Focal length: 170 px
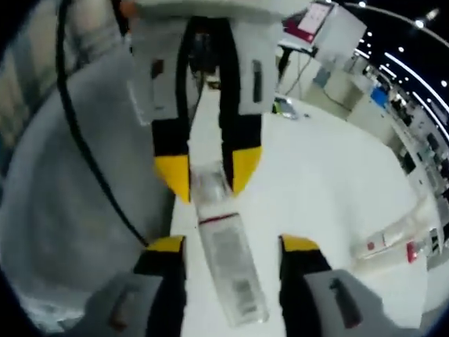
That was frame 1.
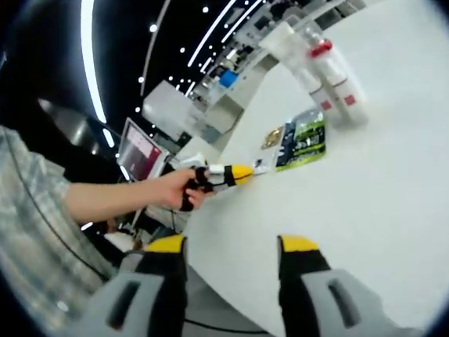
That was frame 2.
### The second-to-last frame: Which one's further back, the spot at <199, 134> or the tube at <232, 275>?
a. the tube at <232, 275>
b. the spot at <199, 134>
b

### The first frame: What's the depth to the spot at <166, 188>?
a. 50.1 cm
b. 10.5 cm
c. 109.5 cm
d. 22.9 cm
d

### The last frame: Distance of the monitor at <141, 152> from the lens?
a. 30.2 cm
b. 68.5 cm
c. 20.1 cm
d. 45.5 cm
b

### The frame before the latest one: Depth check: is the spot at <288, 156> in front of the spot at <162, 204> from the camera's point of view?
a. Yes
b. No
b

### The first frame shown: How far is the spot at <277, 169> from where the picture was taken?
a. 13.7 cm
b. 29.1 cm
b

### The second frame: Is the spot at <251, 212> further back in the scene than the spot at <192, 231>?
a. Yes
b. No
b

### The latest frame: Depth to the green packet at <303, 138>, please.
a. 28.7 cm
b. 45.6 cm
a

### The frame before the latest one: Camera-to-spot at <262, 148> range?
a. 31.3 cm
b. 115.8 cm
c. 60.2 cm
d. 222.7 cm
a

